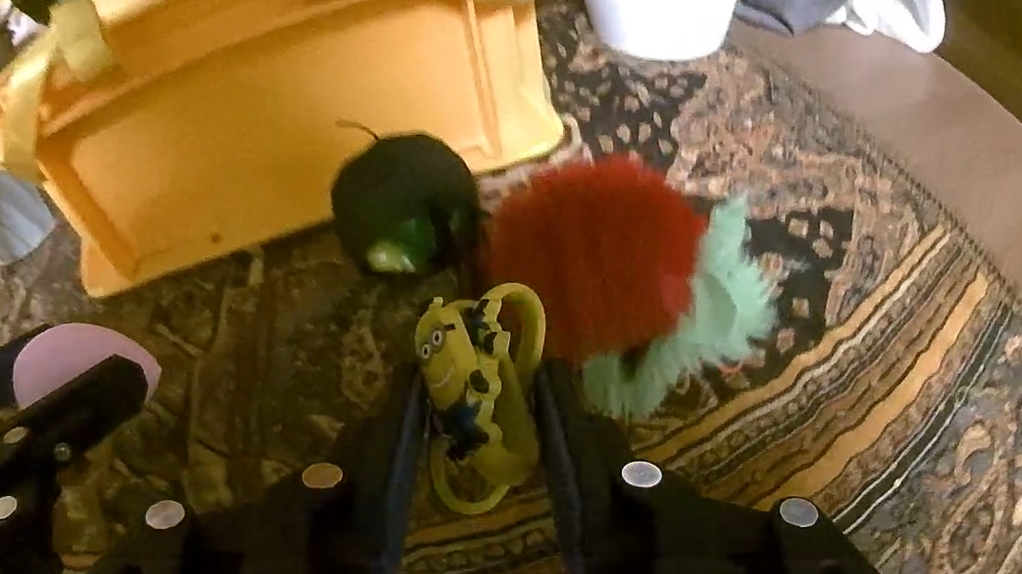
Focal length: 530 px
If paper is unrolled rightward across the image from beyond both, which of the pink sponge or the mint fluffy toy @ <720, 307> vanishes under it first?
The pink sponge

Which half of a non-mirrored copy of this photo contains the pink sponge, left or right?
Left

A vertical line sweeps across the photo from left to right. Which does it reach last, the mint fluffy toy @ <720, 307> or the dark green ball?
The mint fluffy toy

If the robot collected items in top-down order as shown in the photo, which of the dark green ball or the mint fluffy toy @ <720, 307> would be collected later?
The mint fluffy toy

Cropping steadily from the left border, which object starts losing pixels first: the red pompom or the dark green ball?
The dark green ball

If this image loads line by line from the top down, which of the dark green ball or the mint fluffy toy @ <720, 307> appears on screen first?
The dark green ball

